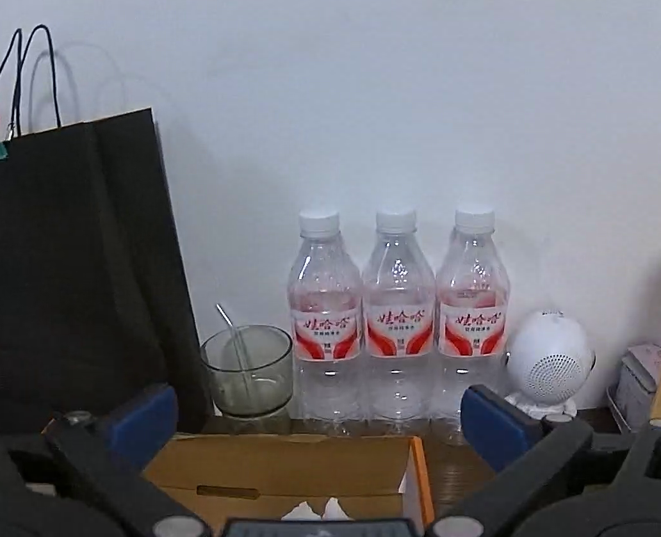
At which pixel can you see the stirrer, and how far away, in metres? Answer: (x=239, y=340), 0.449 m
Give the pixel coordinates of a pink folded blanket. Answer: Not in this picture.
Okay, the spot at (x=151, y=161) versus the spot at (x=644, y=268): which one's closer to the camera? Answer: spot at (x=151, y=161)
